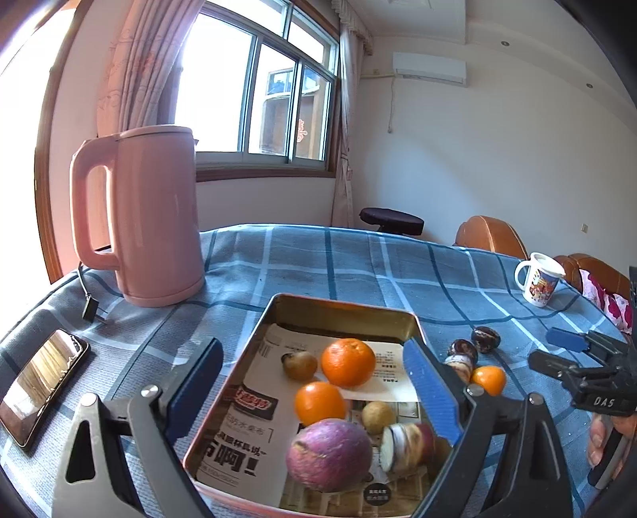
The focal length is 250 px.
Operator: Hey, which is nearer the camera, point <263, 462> or point <317, 343>?
Robot: point <263, 462>
Operator: Which is farther from the spot the photo was taken from, point <477, 286> or point <346, 211>?
Robot: point <346, 211>
Operator: Please tell me the depth of point <313, 346> as seen from the camera. Report lengths in m.
Robot: roughly 0.244 meters
Operator: I'd like the distance from the camera to point <454, 217>. Report lengths in m.
Robot: roughly 2.127 meters
Operator: What depth does the camera see point <443, 400> at in m?
Robot: roughly 0.069 meters
Operator: What's the distance between point <317, 343> and point <346, 211> in m?
Robot: roughly 2.292 meters
Operator: How far is point <263, 462> away from point <454, 217> in m?
Robot: roughly 2.590 meters
